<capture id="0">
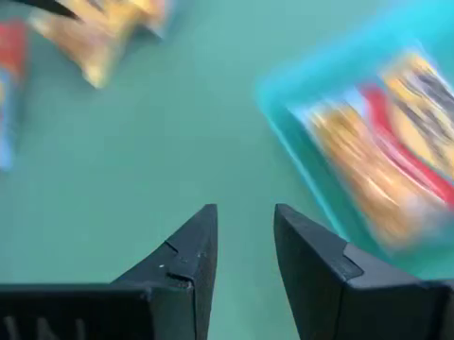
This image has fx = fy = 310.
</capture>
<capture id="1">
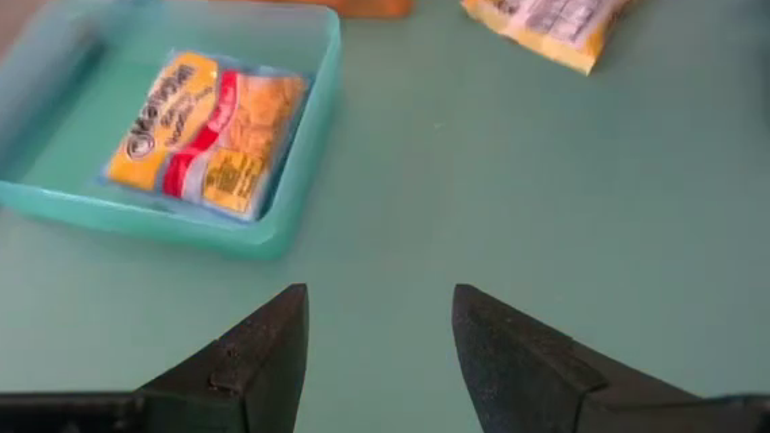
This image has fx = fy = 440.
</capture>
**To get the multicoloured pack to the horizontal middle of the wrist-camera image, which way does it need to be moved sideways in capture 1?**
right

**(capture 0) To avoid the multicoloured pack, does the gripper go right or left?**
left

